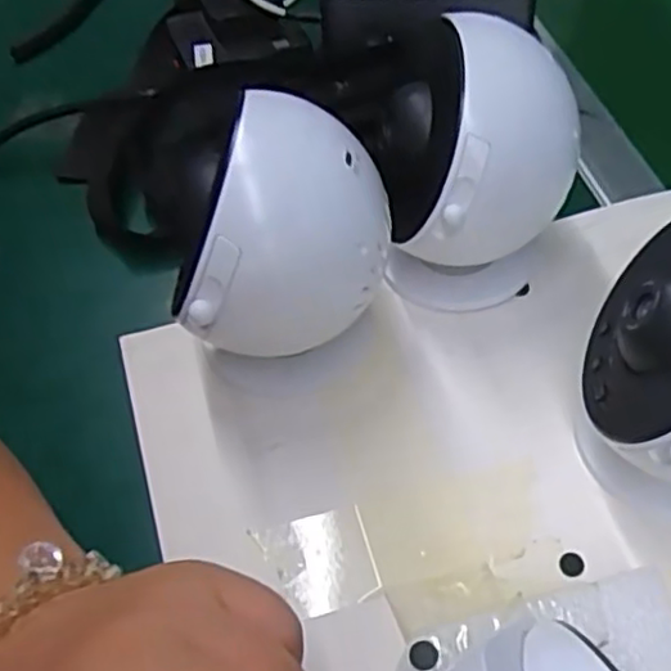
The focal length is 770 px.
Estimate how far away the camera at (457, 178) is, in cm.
36.2
